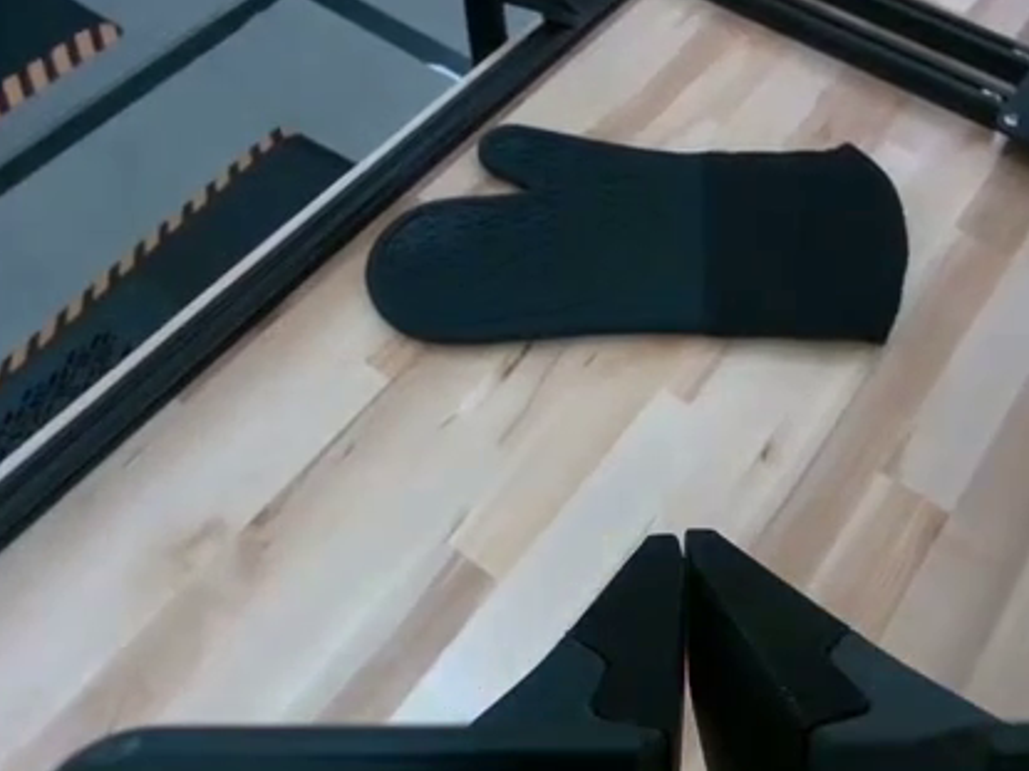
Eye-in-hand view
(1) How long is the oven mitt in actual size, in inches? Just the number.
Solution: 13.1
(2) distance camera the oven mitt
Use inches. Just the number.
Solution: 20.1
